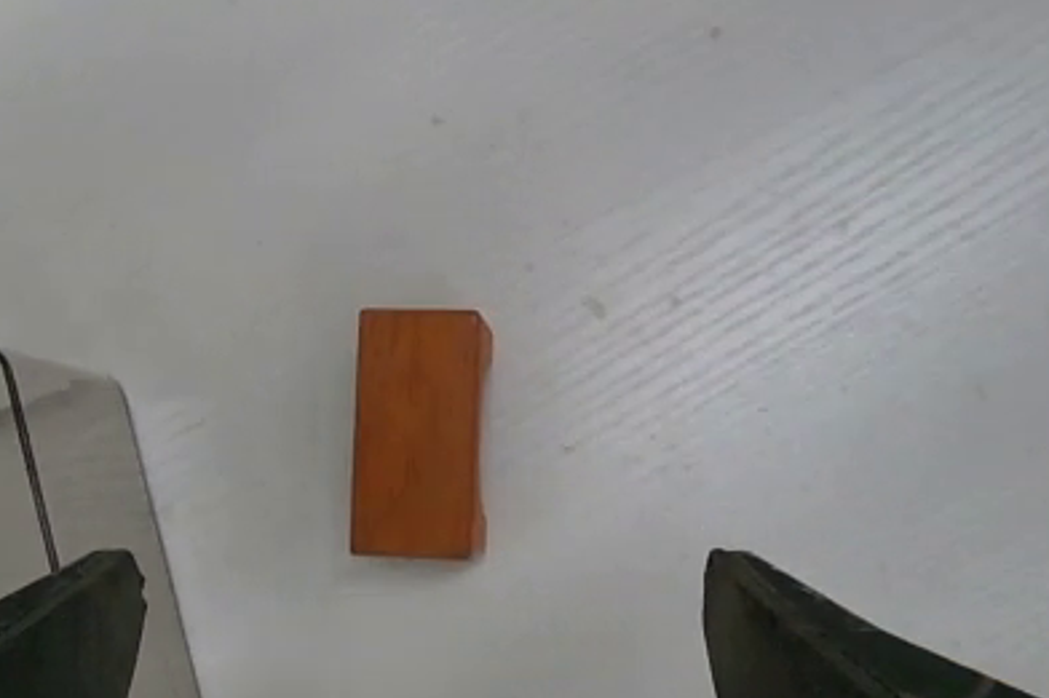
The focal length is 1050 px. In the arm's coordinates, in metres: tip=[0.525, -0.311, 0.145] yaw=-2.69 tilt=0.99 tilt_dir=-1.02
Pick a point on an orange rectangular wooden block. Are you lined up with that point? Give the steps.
Orange rectangular wooden block: pixel (421, 434)
Spot straight below the gripper: (501, 566)
Error right in the picture ≈ -0.015 m
Error up in the picture ≈ 0.031 m
Picture right, in the arm's axes = (cos(yaw), sin(yaw)) = (cos(-2.69), sin(-2.69)) = (-0.900, -0.436)
Picture up, in the arm's axes = (-sin(yaw), cos(yaw)) = (0.436, -0.900)
Move = error right * picture right + error up * picture up = -0.015 * (-0.900, -0.436) + 0.031 * (0.436, -0.900) = (0.027, -0.021) m
Target = tip + move = (0.525, -0.311) + (0.027, -0.021) = (0.552, -0.332) m
Length of the move = sqrt(0.027^2 + (-0.021)^2) = 0.034 m
Lined up (within 0.02 m)? 0.034 >= 0.02, so no
